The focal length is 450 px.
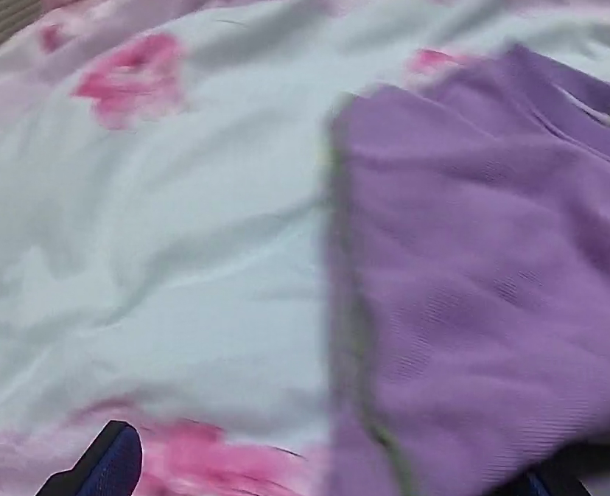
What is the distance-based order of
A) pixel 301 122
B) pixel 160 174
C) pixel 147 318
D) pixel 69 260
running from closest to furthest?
1. pixel 147 318
2. pixel 69 260
3. pixel 160 174
4. pixel 301 122

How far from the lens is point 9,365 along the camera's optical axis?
16.3 cm

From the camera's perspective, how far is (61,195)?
204 mm

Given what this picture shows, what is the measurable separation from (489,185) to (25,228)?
0.214 metres

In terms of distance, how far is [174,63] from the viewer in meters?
0.242

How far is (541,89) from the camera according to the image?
0.189 metres

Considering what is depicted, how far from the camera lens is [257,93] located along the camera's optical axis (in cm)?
24.2

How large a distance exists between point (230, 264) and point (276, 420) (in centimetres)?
6.9

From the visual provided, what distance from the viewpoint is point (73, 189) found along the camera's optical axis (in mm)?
205

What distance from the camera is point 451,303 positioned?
0.120 m

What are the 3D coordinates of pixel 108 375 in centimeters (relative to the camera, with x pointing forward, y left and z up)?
(15.2, 7.3, -4.6)

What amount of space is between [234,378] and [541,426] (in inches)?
4.04

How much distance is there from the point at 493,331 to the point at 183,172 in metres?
0.157

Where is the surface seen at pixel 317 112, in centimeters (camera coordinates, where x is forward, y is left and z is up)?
(23.8, -0.6, 7.4)

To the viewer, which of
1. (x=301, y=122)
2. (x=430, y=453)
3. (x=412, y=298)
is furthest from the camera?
(x=301, y=122)

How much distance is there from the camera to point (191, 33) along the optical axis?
250 millimetres

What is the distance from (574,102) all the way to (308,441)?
19.8 centimetres

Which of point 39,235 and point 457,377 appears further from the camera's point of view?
point 39,235

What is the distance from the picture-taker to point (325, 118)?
0.773 ft

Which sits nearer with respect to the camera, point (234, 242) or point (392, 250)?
point (392, 250)

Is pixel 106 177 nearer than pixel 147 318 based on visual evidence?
No

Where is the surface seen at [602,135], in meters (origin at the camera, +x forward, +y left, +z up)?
(0.179, -0.141, 0.058)

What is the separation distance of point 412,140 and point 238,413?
0.375ft
